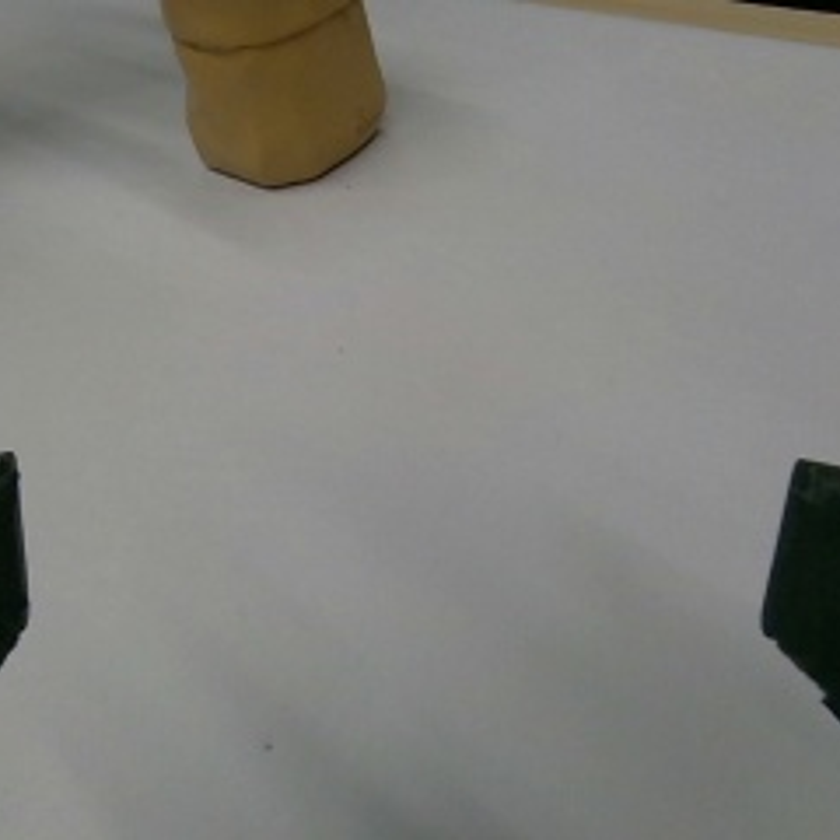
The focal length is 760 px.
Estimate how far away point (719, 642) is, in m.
0.158
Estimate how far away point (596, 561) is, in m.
0.176
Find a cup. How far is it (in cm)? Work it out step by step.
Location: (278, 85)
Edge pixels: (187, 94), (383, 94)
Size in pixels = 383 - 187 = 196 px
Real size ≈ 8.0 cm
Depth = focal length * real size / size in pixels = 760 * 8.0 / 196 = 31.0 cm
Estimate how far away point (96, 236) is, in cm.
30.8
